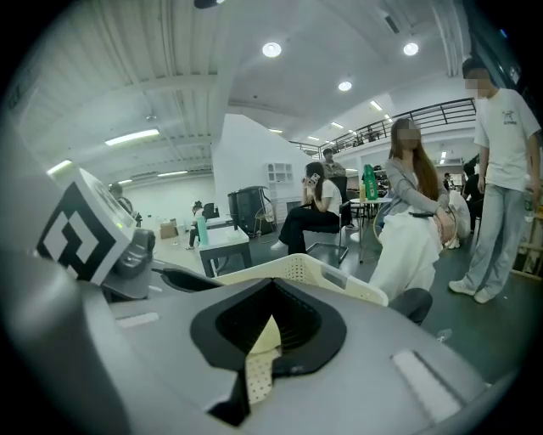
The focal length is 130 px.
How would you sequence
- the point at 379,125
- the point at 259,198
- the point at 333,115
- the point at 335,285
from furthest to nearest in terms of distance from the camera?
the point at 333,115
the point at 379,125
the point at 259,198
the point at 335,285

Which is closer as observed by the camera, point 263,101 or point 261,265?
point 261,265

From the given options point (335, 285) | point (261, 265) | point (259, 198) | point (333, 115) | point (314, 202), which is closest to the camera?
point (335, 285)

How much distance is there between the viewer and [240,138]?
3.221 m

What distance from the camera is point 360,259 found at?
123.9cm

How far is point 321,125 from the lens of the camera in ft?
17.316

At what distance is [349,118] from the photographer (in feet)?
14.795

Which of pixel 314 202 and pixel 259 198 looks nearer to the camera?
pixel 314 202

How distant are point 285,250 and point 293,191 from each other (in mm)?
2766

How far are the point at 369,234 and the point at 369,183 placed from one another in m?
1.212

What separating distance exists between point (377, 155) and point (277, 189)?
4131mm

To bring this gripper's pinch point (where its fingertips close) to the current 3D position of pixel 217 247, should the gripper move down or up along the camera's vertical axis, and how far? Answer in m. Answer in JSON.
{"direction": "down", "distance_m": 0.194}

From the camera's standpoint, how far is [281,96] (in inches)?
164.73

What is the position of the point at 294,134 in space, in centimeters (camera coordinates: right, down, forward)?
(113.3, -431.1, 611.1)

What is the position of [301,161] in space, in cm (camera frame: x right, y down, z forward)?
(103.0, -200.0, 442.6)

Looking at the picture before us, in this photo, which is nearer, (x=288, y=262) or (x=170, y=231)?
(x=288, y=262)

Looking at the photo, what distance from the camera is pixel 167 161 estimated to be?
348.0 cm

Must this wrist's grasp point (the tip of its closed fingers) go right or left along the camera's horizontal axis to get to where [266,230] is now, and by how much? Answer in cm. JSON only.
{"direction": "left", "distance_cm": 13.5}

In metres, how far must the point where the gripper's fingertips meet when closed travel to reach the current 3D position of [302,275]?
0.279

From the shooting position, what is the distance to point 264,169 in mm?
3657

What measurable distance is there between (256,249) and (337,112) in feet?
21.857

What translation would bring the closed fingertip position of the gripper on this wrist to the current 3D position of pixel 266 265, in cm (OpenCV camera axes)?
(-1.0, 7.4, 20.6)

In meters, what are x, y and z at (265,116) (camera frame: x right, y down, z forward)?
(-0.378, -4.913, 5.437)

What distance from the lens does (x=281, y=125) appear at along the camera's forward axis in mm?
5927

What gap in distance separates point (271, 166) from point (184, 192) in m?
3.565

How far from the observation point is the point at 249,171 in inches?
133.75

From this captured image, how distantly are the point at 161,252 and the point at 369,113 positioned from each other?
8.787 metres
